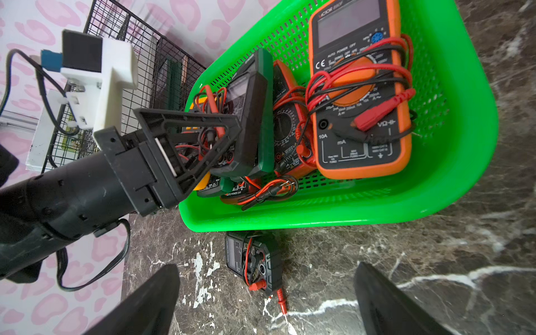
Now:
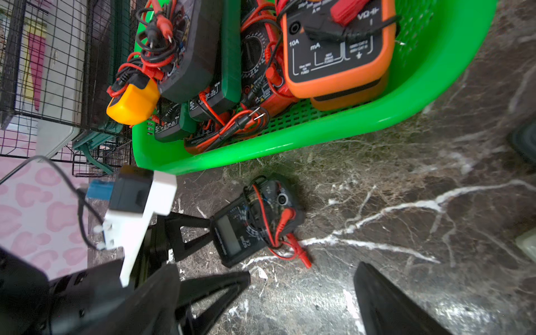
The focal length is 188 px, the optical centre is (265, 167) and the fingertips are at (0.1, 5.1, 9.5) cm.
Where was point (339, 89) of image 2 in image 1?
[363, 177]
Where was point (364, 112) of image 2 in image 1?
[390, 204]
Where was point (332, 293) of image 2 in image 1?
out of view
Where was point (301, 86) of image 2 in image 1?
[330, 172]
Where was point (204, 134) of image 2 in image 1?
[239, 189]
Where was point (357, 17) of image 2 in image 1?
[377, 124]
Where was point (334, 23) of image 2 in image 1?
[357, 130]
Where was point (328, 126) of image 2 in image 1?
[356, 213]
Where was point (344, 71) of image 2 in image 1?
[368, 166]
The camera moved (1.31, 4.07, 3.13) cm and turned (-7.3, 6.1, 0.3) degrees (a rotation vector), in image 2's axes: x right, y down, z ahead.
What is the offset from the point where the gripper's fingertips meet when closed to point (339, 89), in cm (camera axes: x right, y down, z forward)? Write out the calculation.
Match in image 1: (363, 177)
Lens distortion: small, but non-square pixels can throw off triangulation
Depth: about 14.0 cm
Right of the camera: about 5.5 cm
Down from the camera: about -5.5 cm
From the fingertips = (right, down, depth) - fingertips = (5.5, -5.5, 14.0) - (0.1, 5.1, 9.5) = (5.4, -10.6, 4.5) cm
Is that point where the fingertips would close? no
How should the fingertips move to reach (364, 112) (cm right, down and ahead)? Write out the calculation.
Match in image 1: (390, 204)
Lens distortion: small, but non-square pixels can throw off triangulation
Depth: about 11.9 cm
Right of the camera: about 6.3 cm
Down from the camera: about -3.3 cm
From the fingertips = (right, down, depth) - fingertips = (6.3, -3.3, 11.9) - (0.1, 5.1, 9.5) = (6.2, -8.4, 2.4) cm
Is that point where the fingertips would close? no
